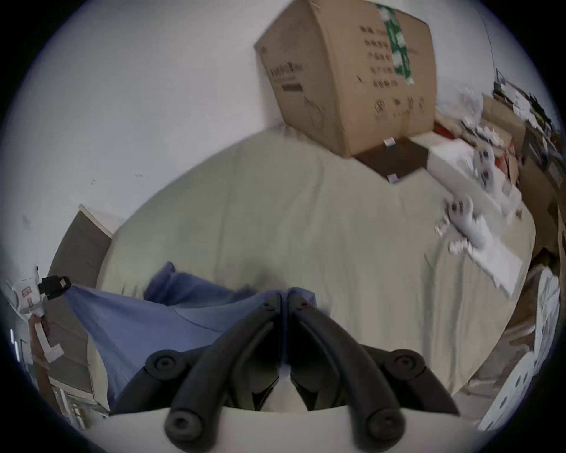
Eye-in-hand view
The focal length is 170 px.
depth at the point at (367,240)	28.8 centimetres
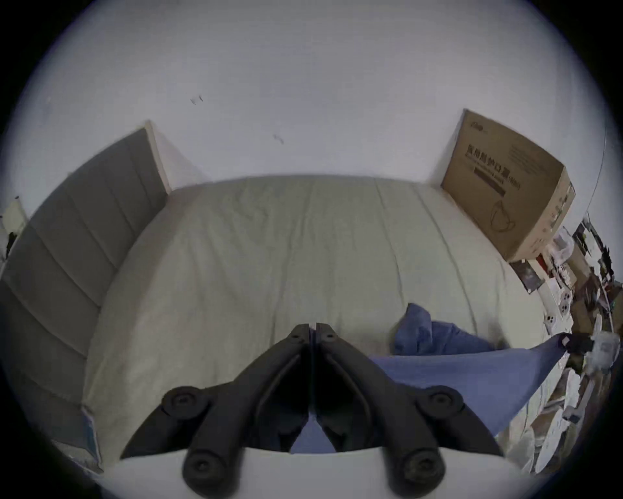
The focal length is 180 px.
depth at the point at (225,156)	69.5 centimetres
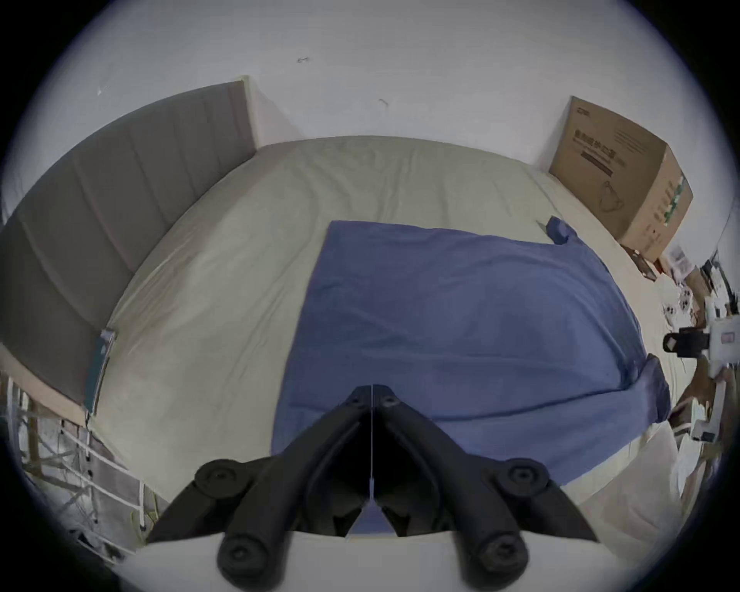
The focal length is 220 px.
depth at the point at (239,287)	27.5 centimetres
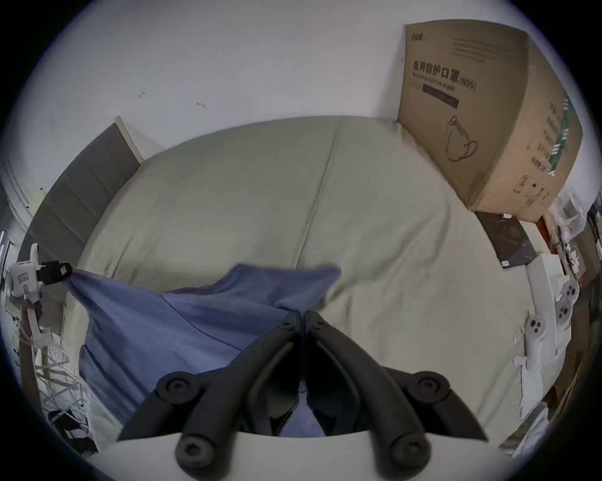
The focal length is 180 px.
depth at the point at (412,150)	45.4 centimetres
